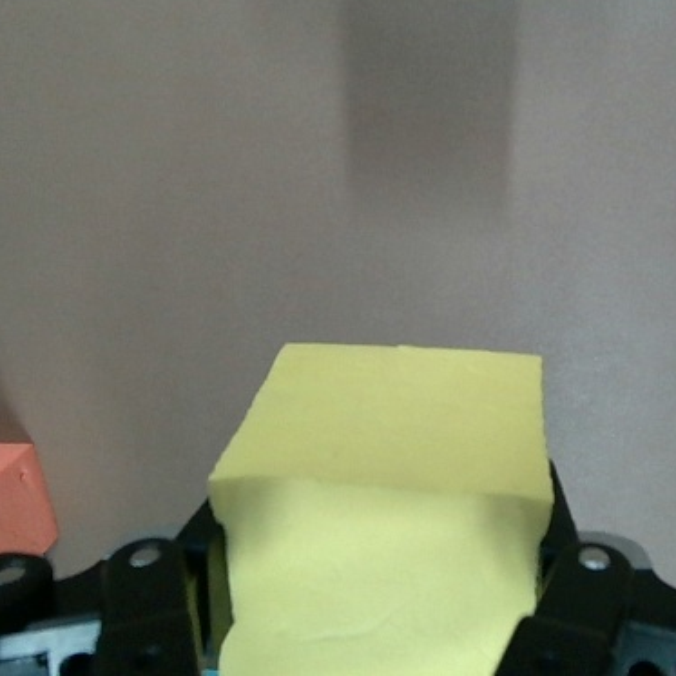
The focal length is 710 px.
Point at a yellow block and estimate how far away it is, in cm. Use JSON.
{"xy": [383, 495], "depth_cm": 12.2}
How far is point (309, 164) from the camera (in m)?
0.306
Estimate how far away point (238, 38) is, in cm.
29.5
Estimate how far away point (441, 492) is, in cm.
12.1
